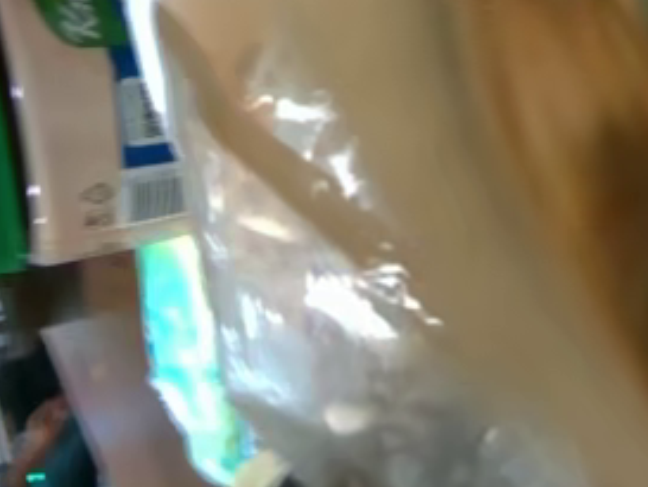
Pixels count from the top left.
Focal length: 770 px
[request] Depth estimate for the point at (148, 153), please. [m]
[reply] Approx. 0.148 metres
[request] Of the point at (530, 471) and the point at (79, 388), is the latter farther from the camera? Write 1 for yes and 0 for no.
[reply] 1
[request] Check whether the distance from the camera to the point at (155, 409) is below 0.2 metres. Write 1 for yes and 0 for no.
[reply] 0
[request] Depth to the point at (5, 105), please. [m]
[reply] Approx. 0.134 metres
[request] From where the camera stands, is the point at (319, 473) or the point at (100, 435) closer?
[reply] The point at (319, 473)
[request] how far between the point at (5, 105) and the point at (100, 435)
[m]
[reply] Approx. 0.451 metres
